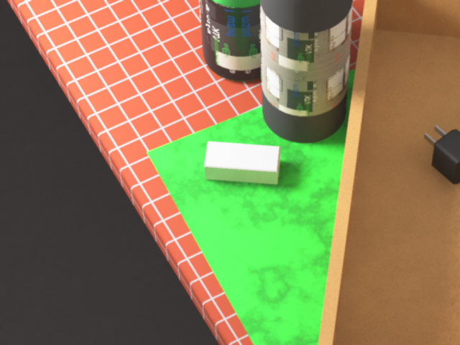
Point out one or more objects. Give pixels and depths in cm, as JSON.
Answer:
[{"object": "block", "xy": [242, 162], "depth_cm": 127.0}]

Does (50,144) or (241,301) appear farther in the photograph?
(50,144)

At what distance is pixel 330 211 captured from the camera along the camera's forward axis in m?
1.26

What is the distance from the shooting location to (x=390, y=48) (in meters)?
1.36

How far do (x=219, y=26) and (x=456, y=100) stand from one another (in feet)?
0.74

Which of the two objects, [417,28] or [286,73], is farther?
[417,28]

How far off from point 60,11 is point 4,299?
2.420 feet

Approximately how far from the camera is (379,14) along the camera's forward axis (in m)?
1.36

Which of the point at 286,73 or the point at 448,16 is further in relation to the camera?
the point at 448,16

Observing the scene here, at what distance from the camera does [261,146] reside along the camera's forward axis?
1.28m

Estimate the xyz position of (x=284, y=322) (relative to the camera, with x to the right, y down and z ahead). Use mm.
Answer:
(44, 123, 1202)

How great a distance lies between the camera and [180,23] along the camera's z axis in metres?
1.39

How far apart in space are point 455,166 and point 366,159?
83 mm

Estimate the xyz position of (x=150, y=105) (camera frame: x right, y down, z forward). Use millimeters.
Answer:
(-72, -61, 1337)

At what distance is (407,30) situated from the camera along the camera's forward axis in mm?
1370

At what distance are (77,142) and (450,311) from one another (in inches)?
42.94

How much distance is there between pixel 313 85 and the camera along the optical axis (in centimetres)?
123.8

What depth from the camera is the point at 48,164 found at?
2178 mm
